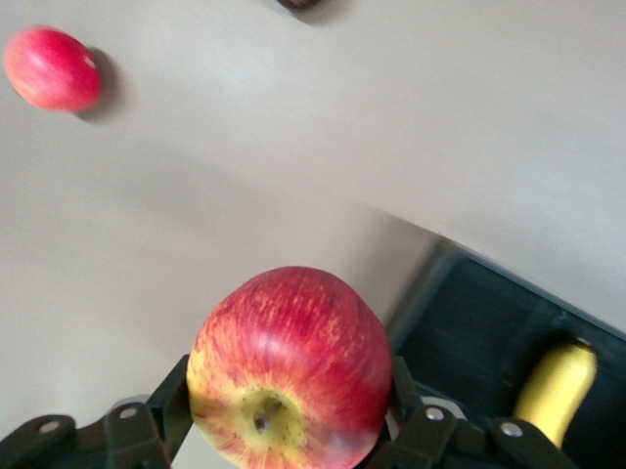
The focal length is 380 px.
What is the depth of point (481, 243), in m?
0.388
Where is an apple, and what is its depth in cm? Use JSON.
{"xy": [290, 363], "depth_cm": 11.4}
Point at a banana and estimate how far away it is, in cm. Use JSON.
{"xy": [555, 390], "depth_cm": 36.8}
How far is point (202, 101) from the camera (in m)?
0.404
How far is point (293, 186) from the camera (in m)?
0.408
